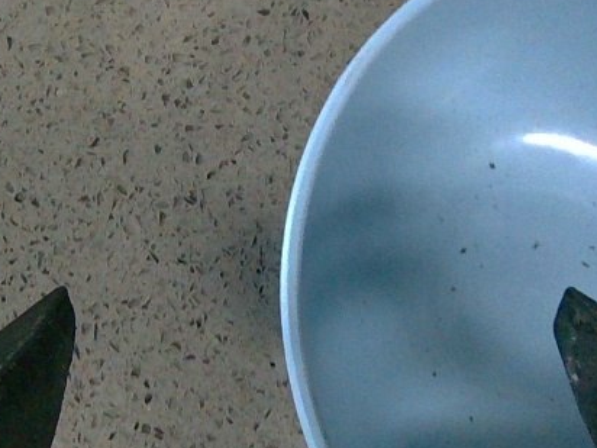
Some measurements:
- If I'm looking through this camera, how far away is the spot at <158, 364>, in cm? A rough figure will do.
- The depth is 14 cm.
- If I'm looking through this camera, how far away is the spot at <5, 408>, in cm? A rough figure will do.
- The depth is 8 cm.
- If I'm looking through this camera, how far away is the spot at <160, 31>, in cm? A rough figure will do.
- The depth is 15 cm.
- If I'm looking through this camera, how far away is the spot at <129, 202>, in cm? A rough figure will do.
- The depth is 15 cm.
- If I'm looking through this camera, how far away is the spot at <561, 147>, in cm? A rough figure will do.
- The depth is 16 cm.
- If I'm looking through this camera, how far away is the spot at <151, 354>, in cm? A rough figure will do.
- The depth is 14 cm.
